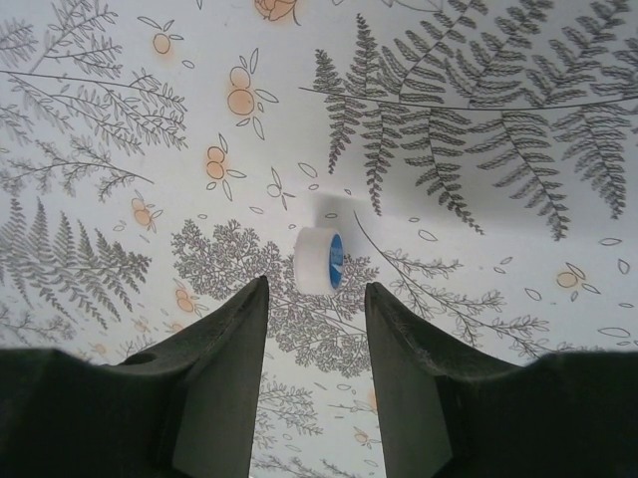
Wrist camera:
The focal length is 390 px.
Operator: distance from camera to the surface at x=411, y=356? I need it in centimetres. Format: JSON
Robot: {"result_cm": 7.7}
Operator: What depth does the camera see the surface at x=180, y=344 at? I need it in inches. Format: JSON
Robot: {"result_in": 3.3}
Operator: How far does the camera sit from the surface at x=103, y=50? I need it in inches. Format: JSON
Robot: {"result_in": 7.1}
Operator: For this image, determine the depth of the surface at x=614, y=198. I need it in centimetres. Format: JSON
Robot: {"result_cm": 14.1}
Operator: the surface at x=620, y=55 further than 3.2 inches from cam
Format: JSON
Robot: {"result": true}
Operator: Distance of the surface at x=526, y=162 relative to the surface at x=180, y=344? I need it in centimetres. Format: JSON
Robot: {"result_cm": 13.3}
